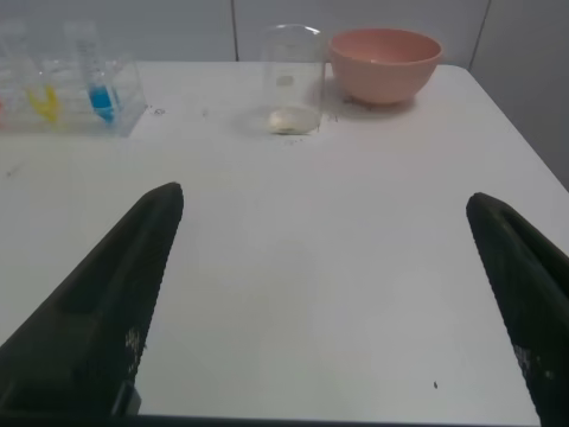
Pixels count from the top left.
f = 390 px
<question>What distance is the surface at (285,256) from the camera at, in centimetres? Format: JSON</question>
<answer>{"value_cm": 32.1}</answer>
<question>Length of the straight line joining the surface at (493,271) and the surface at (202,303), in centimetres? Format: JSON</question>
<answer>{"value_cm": 22.7}</answer>
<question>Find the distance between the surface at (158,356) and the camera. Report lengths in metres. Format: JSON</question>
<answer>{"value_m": 0.256}</answer>
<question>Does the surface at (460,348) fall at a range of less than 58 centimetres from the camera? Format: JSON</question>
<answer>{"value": true}</answer>
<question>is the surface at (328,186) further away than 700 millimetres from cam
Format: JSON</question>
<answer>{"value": false}</answer>
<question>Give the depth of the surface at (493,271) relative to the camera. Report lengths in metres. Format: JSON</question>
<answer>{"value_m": 0.101}</answer>
